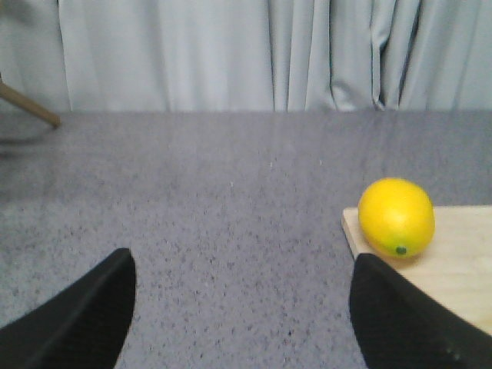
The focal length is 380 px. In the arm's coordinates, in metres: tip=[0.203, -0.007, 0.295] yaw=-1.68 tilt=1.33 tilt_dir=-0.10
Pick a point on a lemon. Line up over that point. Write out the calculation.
Lemon: pixel (397, 222)
Where the gripper would land: below the image
Gap right in the image ≈ 0.128 m
Gap up in the image ≈ 0.163 m
Image right, in the arm's axes = (cos(yaw), sin(yaw)) = (cos(-1.68), sin(-1.68)) = (-0.109, -0.994)
Image up, in the arm's axes = (-sin(yaw), cos(yaw)) = (0.994, -0.109)
Move = gap right × image right + gap up × image up = 0.128 × (-0.109, -0.994) + 0.163 × (0.994, -0.109) = (0.148, -0.145) m
New position = tip + move = (0.203, -0.007) + (0.148, -0.145) = (0.351, -0.152) m
Length of the move = √(0.148² + (-0.145)²) = 0.207 m
Already lined up (within 0.02 m)? 0.207 ≥ 0.02, so no
